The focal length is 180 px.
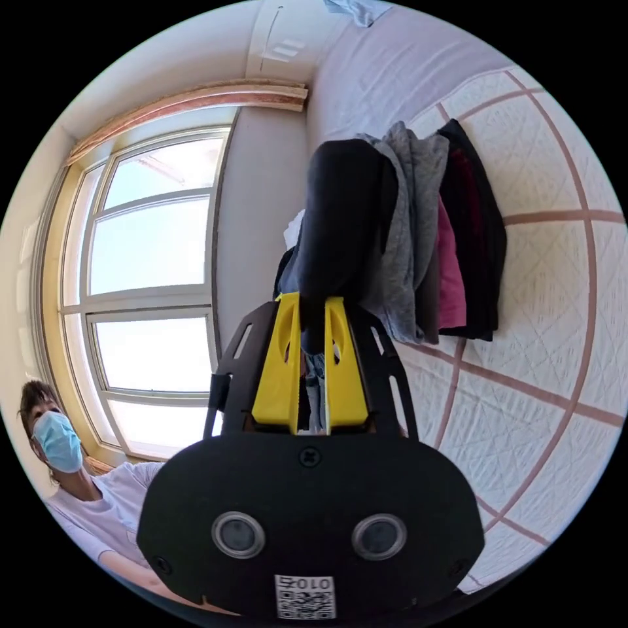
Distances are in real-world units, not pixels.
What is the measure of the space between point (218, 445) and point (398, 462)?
0.183 ft

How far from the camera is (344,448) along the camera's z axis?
1.83 inches

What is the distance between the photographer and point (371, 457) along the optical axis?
0.044 m

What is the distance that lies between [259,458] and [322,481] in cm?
1.9

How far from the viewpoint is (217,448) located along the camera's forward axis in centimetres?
4.4

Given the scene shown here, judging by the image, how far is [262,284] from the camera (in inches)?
31.45

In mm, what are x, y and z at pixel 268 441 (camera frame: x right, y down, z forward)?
(-14, 37, 48)

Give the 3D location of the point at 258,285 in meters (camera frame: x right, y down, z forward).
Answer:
(-0.255, -0.154, 0.800)

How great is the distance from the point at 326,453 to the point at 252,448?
2.2 centimetres

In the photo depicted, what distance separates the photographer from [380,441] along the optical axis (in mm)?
47

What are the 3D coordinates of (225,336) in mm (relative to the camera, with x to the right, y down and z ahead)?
(-417, 80, 791)

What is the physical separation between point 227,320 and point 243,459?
83.3 centimetres

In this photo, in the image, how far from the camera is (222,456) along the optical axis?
0.042 meters

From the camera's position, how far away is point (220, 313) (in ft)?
2.540

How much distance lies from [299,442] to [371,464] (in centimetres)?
2.3

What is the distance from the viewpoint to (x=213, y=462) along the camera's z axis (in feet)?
0.132

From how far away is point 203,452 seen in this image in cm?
4.2
